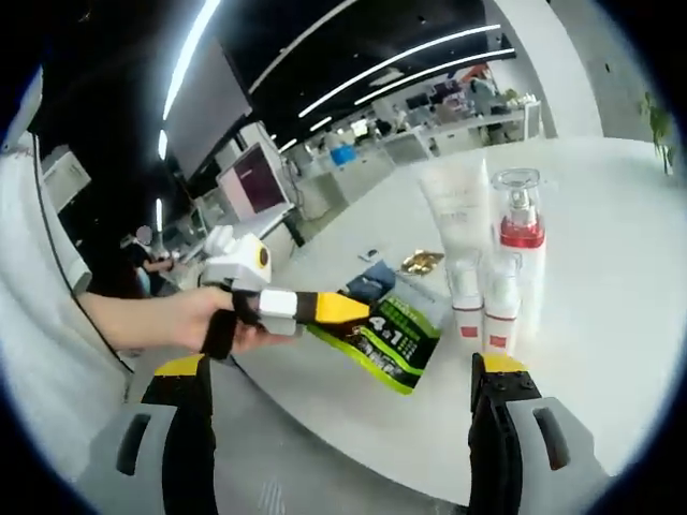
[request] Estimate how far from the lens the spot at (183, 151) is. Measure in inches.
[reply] 28.0 in.
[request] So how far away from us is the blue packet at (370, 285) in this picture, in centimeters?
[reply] 24.3 cm.
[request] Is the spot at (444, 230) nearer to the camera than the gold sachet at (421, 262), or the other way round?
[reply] The spot at (444, 230).
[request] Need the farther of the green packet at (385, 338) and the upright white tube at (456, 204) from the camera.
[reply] The green packet.
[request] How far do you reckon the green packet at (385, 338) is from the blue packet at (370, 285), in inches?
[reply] 2.5 in.
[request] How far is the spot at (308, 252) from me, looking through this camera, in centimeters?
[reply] 68.1 cm.
